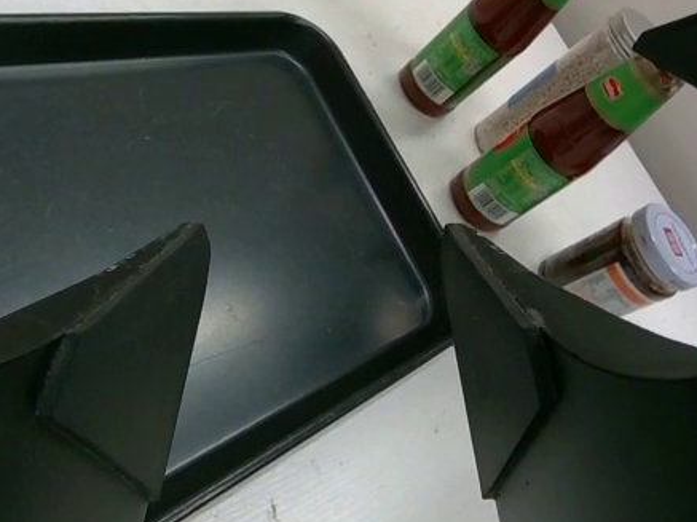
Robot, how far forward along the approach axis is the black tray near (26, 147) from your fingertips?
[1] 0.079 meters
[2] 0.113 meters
2
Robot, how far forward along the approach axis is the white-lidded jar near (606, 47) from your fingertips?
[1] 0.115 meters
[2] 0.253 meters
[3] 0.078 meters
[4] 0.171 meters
2
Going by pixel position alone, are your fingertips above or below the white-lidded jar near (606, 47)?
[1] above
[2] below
2
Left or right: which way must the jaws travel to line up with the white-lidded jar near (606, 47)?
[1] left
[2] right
2
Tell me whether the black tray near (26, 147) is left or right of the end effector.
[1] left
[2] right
1
